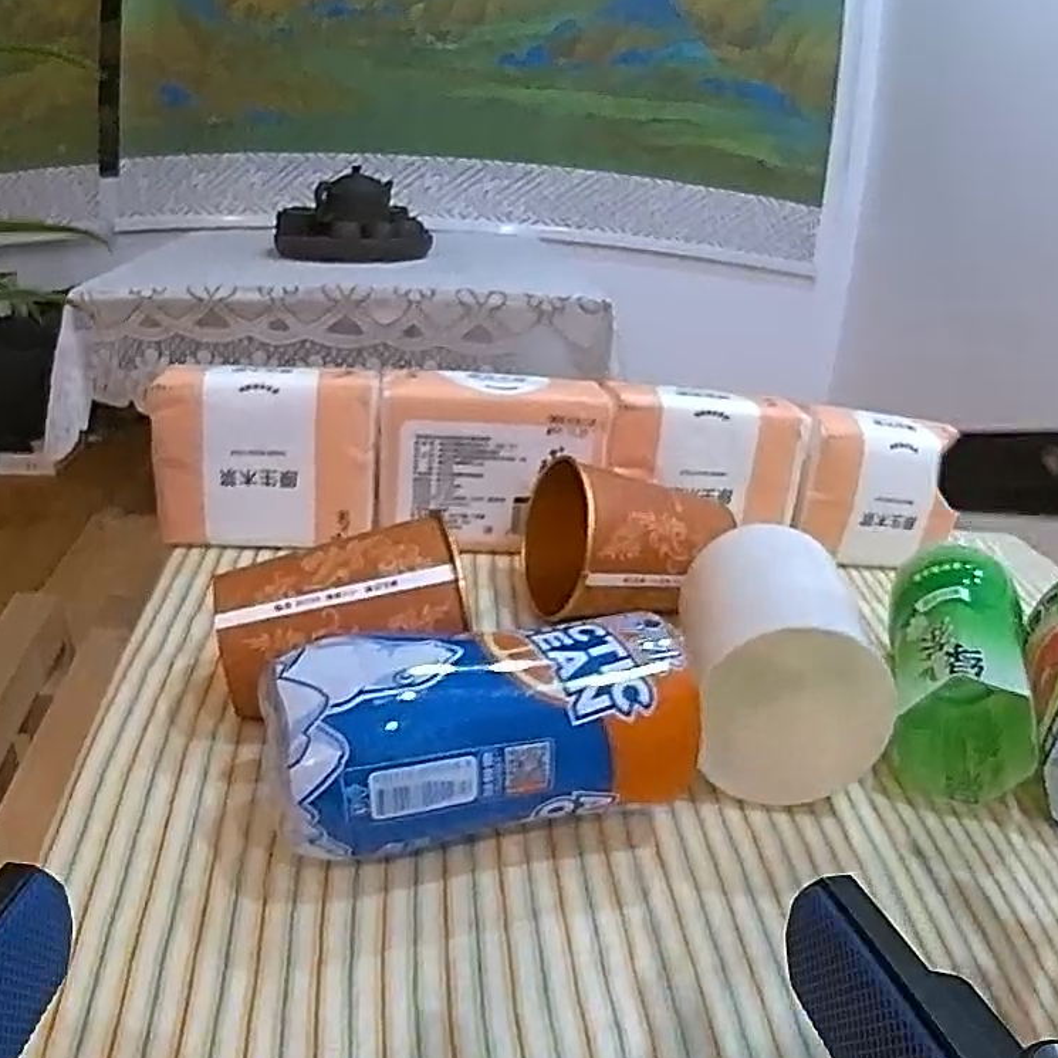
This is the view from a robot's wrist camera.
### Which way would a fan aimed from the white cup at (783, 679) at the blue-orange packet at (476, 733) push the air, left or right as seen by the camera?
left

### Starting at the middle of the photo, does the path to the white cup at (783, 679) head towards or away from the left border?
away from

### An arrow drawn on the photo from the green bottle at (957, 689) to the blue-orange packet at (476, 733) points which way horizontally, right or left?
left

